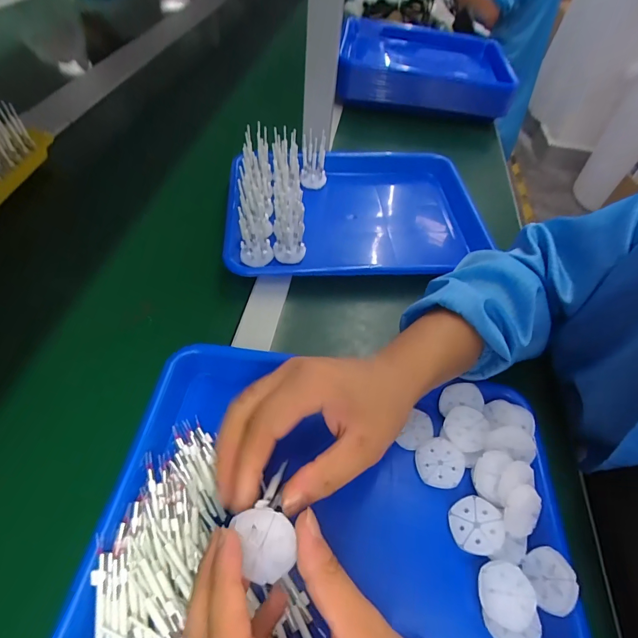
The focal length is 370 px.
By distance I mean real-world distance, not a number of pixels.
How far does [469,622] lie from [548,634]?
0.161 ft

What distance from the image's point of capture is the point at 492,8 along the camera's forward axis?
121.2 cm

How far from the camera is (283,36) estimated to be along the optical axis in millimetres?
879

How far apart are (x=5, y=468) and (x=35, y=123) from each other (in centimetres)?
143.1

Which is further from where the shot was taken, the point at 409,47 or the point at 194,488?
the point at 409,47

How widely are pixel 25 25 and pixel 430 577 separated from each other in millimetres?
1748

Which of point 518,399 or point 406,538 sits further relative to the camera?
point 518,399

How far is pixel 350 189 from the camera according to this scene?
564 millimetres

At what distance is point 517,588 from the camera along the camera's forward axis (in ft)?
0.85

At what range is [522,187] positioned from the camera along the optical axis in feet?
6.20

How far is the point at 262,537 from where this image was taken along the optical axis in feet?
0.62

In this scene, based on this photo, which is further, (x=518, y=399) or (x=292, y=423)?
(x=518, y=399)

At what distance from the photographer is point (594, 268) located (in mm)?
294

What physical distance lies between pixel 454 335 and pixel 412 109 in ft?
1.89

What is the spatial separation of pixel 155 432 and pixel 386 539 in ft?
0.69

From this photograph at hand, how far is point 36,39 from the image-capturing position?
1211 mm

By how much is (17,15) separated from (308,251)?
1.42 m

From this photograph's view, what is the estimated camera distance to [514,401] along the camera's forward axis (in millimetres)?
330

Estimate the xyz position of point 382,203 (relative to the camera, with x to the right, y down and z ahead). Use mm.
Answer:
(90, -165, 526)

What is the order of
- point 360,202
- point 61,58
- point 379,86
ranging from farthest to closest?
point 61,58, point 379,86, point 360,202

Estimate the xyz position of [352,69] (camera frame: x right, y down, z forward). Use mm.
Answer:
(59, -438, 646)

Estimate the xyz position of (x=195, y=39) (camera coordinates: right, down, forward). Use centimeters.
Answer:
(-39.6, -89.6, 118.1)

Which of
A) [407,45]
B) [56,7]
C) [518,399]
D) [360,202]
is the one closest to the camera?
[518,399]
